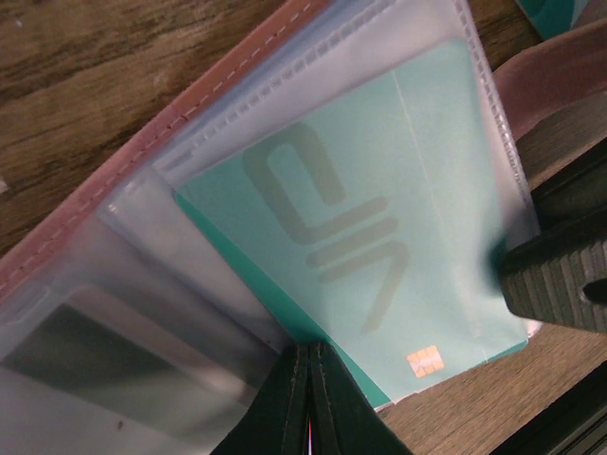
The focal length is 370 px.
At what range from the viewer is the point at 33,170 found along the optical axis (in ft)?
0.194

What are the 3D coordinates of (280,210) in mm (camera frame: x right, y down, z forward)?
(-5, -4, 71)

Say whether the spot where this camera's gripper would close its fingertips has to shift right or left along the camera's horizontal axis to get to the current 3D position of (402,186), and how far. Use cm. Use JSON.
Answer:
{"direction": "right", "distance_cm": 1.8}

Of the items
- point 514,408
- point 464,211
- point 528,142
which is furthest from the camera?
point 514,408

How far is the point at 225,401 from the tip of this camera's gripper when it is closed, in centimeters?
2.4

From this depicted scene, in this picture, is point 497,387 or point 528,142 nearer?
point 528,142

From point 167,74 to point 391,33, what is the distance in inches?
1.52

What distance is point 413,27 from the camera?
0.063m

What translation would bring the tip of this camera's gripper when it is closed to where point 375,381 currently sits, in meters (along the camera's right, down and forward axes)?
(0.017, 0.005, 0.003)

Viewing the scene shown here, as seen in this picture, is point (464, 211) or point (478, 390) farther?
point (478, 390)

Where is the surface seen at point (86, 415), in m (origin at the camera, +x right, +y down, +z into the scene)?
(-0.048, 0.041, 0.081)

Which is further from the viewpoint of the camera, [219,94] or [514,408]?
[514,408]

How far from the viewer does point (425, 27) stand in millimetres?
64

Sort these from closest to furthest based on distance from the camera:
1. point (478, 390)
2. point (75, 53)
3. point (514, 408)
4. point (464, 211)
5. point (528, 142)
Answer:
point (75, 53), point (464, 211), point (528, 142), point (478, 390), point (514, 408)

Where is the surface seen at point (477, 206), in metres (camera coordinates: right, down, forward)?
(0.037, -0.005, 0.080)

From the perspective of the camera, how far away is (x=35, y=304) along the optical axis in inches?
2.59

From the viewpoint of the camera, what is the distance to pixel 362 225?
2.99 inches

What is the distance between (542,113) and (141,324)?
11.0 cm

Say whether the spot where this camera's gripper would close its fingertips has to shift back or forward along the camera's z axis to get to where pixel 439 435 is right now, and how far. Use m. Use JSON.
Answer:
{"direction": "forward", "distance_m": 0.057}

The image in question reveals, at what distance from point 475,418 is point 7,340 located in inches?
6.69

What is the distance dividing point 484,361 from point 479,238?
42 mm

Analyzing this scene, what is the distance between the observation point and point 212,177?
0.215ft

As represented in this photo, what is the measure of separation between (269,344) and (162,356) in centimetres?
2.4

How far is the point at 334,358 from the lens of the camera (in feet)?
0.262

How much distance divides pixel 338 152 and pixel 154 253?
4.0 cm

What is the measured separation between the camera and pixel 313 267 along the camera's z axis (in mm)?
78

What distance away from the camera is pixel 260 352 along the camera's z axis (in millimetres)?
92
